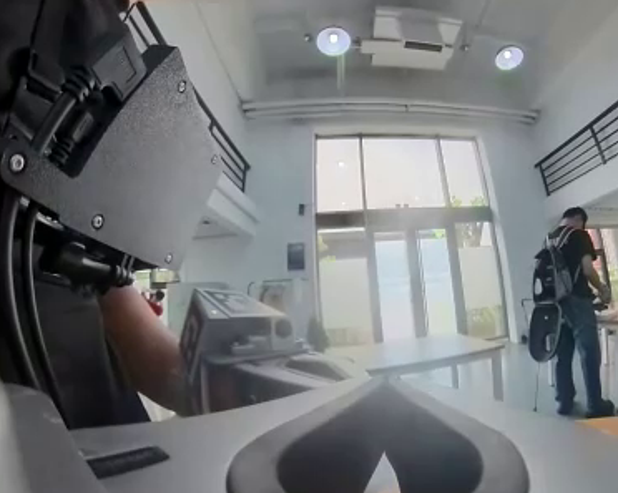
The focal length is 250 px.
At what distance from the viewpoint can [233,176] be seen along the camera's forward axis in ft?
17.740

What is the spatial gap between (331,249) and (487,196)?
4316 millimetres

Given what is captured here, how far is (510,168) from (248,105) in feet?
22.732

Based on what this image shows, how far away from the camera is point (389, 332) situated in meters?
5.207

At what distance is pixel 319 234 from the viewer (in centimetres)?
583.5

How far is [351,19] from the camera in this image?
4270mm

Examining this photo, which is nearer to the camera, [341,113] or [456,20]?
[456,20]

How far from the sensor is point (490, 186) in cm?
513.5

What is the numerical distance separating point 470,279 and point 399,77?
5.616 meters

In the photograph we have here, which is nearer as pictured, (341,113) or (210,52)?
(210,52)

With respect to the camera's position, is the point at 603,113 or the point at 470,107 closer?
the point at 603,113

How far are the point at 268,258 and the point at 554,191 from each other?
7.348 m

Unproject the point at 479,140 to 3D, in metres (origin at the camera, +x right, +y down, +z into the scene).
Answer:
(4.446, -2.992, 5.407)

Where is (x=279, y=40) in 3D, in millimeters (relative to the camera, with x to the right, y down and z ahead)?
(-950, -4648, 4968)

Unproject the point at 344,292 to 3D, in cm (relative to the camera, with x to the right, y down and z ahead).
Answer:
(76.5, 103.9, 551.5)

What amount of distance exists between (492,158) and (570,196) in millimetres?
2282

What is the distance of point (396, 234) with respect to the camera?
18.336 feet

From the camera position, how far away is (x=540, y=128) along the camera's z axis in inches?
178.36

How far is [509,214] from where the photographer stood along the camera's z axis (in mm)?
4841

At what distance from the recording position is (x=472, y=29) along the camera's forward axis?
388.2 cm

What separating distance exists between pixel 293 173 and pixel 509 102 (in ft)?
20.985
